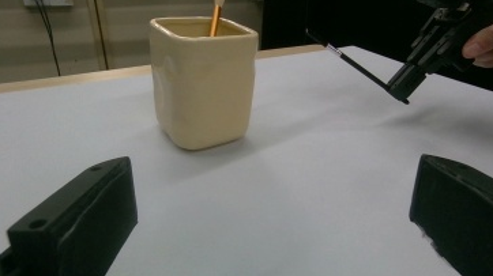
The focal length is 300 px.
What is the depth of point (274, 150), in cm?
30.9
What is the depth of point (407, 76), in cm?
34.5
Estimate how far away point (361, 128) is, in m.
0.365
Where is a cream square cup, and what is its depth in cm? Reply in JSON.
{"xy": [202, 64], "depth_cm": 24.0}
